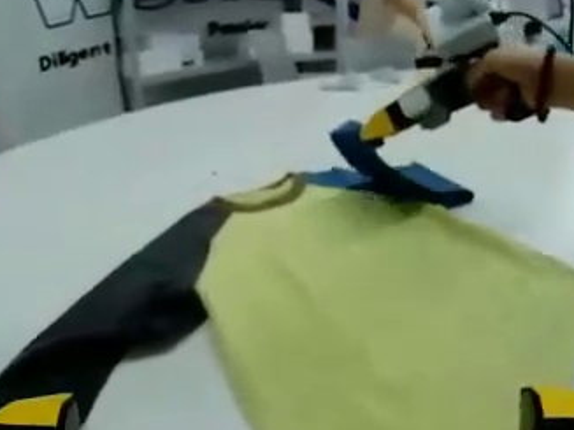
Report the depth value at the blue sleeve at x=404, y=178.
[A] 79 cm
[B] 137 cm
[C] 26 cm
[D] 46 cm
-> [D]
Checking: how far is the white table at x=167, y=139 from my camera right now?
[A] 141 cm
[B] 74 cm
-> [B]
Checking: how far is the spot at pixel x=336, y=169 from my camera right now?
[A] 28 cm
[B] 14 cm
[C] 7 cm
[D] 56 cm
-> [D]
Estimate the distance that separates the spot at pixel x=387, y=79 and the spot at pixel x=160, y=258.
[A] 112 cm
[B] 240 cm
[C] 1099 cm
[D] 513 cm
-> [A]
ok so the spot at pixel x=462, y=76 and the spot at pixel x=55, y=404, which one is further away from the camera in this shot
[A] the spot at pixel x=462, y=76
[B] the spot at pixel x=55, y=404
-> [A]
Can you tell how far the spot at pixel x=160, y=258 is from the camera?
[A] 38 cm
[B] 59 cm
[C] 142 cm
[D] 91 cm
-> [A]
Tell me if the spot at pixel x=387, y=79 is beyond 200 cm from the camera.
[A] No
[B] Yes
-> [A]
